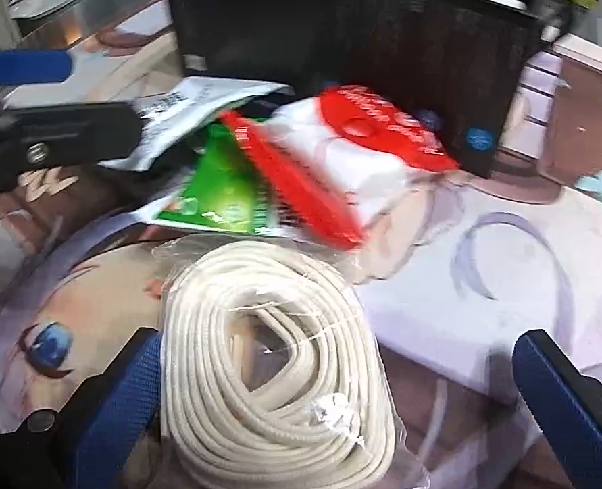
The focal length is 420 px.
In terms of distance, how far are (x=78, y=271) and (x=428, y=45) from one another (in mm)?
156

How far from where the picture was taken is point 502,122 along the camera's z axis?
0.134 metres

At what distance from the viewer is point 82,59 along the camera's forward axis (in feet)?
0.838

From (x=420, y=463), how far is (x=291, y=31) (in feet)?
0.538

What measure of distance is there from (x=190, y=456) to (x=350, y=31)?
0.151 m

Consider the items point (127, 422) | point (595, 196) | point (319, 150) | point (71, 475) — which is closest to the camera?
point (71, 475)

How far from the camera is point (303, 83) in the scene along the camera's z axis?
6.89 inches

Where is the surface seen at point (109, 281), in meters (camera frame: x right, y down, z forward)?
(-0.072, 0.014, 0.143)

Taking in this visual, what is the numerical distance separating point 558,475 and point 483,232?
0.297 ft

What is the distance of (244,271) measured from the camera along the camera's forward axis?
12.1cm

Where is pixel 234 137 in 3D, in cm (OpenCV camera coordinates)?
(-2.5, -3.9, 15.0)

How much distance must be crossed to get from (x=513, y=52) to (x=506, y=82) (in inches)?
0.48

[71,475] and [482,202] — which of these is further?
[482,202]

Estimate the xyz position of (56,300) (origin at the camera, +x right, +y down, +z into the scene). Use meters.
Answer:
(-0.095, 0.023, 0.139)

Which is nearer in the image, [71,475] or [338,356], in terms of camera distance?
[71,475]

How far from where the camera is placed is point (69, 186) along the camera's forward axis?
6.89 inches

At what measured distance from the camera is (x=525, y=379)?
96 millimetres

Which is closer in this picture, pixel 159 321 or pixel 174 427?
pixel 174 427

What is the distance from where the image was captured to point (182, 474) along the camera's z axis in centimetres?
9.9

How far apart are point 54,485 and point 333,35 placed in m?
0.164

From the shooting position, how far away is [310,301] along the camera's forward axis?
0.116m

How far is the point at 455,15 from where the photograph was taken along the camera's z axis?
0.374ft

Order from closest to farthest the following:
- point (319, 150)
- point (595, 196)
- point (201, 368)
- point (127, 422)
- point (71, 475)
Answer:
point (71, 475), point (127, 422), point (201, 368), point (319, 150), point (595, 196)
